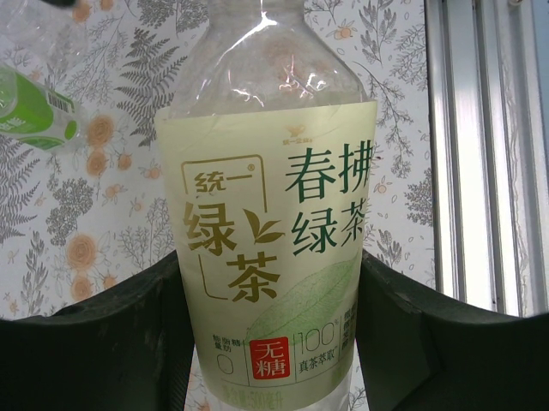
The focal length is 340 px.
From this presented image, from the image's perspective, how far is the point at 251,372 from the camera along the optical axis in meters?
0.104

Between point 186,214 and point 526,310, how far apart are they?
12.37 inches

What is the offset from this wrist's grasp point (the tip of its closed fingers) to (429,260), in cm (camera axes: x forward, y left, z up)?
(15.1, -14.1, -3.0)

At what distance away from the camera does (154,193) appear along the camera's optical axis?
14.81 inches

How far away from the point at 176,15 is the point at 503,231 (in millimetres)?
423

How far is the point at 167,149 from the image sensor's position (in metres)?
0.084

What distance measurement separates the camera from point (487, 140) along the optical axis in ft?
0.996

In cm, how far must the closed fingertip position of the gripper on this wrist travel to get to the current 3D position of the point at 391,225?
19.7

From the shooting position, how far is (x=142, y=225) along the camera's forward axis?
0.374 metres

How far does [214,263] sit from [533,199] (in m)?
0.312

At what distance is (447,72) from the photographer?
0.321m

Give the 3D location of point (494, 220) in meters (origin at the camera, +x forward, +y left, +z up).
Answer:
(0.293, -0.197, -0.013)

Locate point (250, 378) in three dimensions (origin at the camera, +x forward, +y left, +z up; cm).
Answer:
(10.5, 0.6, -5.4)

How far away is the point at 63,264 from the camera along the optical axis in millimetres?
392

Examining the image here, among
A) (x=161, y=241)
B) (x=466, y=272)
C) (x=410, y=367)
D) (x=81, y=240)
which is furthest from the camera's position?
(x=81, y=240)

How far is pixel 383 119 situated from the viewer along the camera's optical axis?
328mm

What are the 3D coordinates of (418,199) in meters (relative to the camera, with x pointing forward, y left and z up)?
(0.310, -0.136, 0.007)

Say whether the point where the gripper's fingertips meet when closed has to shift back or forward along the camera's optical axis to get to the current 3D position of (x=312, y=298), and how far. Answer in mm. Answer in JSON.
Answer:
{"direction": "back", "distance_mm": 52}

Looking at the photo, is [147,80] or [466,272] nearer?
[466,272]

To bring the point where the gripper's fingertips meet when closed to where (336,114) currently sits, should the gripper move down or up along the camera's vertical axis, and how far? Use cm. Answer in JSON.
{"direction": "up", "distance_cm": 4.2}

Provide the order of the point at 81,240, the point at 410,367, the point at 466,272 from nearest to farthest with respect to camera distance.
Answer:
1. the point at 410,367
2. the point at 466,272
3. the point at 81,240

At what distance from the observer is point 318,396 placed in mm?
111

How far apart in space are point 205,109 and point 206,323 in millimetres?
63

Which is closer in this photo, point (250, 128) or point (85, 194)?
point (250, 128)

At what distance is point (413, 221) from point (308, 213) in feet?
0.823

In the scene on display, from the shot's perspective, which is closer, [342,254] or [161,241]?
[342,254]

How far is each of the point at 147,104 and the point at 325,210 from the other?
0.367 m
